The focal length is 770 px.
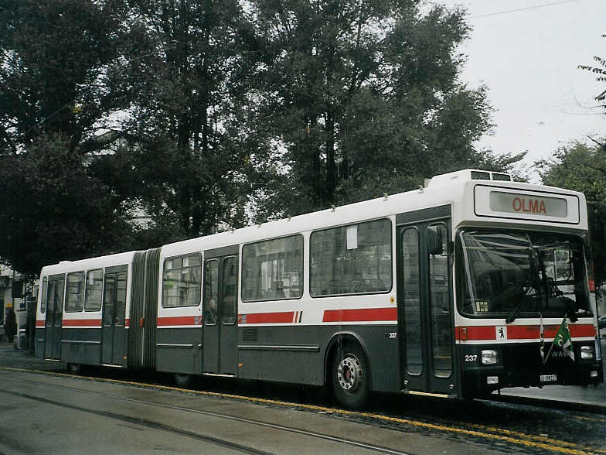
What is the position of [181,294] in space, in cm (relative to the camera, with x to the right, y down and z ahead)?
(-260, 143, 1646)

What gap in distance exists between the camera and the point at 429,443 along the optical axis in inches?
330

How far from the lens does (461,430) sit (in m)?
9.20

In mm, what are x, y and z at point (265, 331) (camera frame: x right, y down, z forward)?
(-662, 1836, 13597)

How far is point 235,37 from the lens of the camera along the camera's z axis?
30.6 m

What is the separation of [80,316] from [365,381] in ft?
38.4

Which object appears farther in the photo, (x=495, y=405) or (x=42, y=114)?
(x=42, y=114)

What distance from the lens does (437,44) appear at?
27.7 meters

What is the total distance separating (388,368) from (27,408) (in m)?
5.81

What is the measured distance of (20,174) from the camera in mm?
24818

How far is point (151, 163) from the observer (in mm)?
29710

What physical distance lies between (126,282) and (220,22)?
52.3ft

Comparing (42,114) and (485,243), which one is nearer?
(485,243)

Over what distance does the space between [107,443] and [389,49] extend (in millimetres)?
21816

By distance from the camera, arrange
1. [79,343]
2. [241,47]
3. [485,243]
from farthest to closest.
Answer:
[241,47] > [79,343] > [485,243]

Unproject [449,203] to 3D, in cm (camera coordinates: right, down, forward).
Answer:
(190, -32, 997)

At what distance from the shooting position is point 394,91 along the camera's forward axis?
28.8 metres

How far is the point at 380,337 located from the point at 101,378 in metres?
10.9

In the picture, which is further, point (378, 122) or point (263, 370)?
point (378, 122)

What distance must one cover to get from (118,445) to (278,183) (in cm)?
2002

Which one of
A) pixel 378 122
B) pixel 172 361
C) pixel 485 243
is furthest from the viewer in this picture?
pixel 378 122

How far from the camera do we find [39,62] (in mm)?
24998

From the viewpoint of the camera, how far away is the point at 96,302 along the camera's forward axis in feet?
65.0
